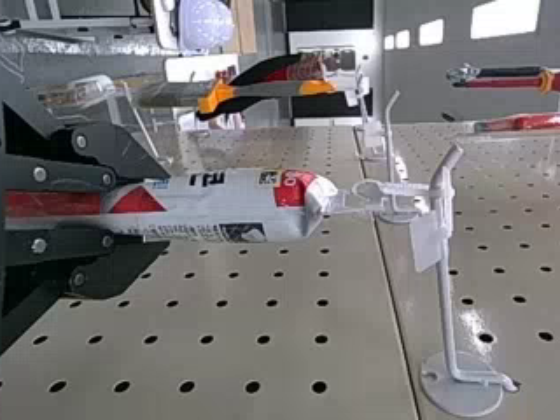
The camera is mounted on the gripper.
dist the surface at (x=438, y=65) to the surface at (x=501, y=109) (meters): 1.295
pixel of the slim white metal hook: (x=447, y=296)
